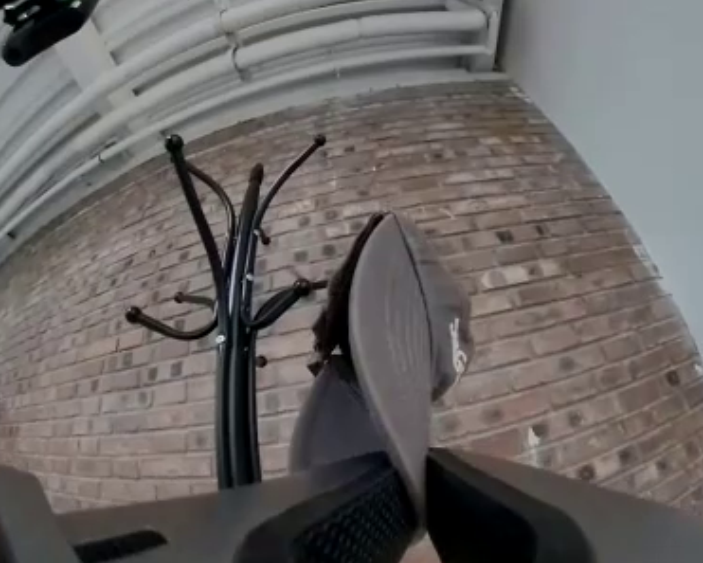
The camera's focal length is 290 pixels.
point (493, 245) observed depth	68 cm.
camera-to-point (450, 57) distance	126 cm.
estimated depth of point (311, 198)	90 cm.
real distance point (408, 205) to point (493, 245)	27 cm.
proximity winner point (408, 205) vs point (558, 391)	Point (558, 391).
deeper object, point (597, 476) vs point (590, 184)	Point (590, 184).
